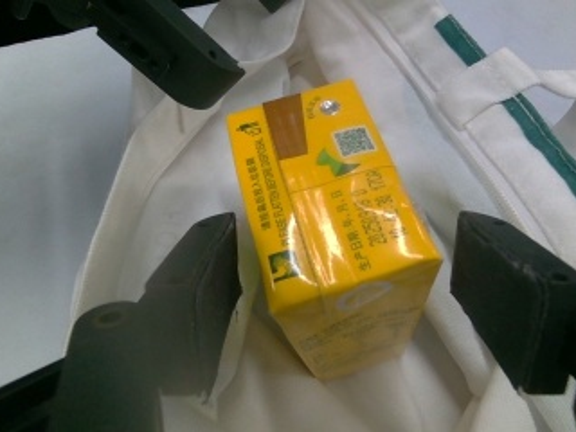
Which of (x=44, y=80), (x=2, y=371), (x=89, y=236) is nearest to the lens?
(x=2, y=371)

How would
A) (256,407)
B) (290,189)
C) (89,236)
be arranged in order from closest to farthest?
1. (290,189)
2. (256,407)
3. (89,236)

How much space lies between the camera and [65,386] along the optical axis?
0.176 feet

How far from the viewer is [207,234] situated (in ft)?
0.299

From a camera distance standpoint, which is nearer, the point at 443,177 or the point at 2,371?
the point at 443,177

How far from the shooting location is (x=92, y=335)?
0.063m

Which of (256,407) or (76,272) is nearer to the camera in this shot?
(256,407)

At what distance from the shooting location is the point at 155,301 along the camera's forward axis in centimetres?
7.0

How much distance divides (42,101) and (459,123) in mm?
290

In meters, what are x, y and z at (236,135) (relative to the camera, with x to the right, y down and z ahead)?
(-0.014, -0.023, 0.113)

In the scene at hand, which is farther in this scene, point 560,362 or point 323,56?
point 323,56

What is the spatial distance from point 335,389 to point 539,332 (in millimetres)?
119

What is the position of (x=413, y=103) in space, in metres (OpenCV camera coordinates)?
(0.061, -0.055, 0.188)

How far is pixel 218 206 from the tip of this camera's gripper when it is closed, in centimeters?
6.6

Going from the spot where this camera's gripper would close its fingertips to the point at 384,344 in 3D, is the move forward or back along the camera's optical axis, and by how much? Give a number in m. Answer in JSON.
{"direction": "forward", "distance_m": 0.027}

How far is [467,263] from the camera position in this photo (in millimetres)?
89

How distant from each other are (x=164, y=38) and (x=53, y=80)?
0.822 ft

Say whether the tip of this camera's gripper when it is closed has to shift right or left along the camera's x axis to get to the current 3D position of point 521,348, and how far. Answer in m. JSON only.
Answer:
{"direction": "right", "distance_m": 0.028}

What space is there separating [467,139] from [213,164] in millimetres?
111

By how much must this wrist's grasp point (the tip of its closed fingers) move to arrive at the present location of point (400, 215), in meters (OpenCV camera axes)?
(0.010, -0.006, -0.023)

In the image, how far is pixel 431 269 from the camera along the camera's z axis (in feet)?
0.285

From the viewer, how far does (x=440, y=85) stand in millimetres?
178

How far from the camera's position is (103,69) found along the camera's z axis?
30.8 centimetres

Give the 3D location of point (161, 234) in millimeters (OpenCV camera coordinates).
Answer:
(-47, 7, 150)

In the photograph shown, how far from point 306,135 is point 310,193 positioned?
19mm

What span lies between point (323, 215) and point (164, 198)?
9.4 cm

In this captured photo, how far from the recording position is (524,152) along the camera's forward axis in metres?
0.143
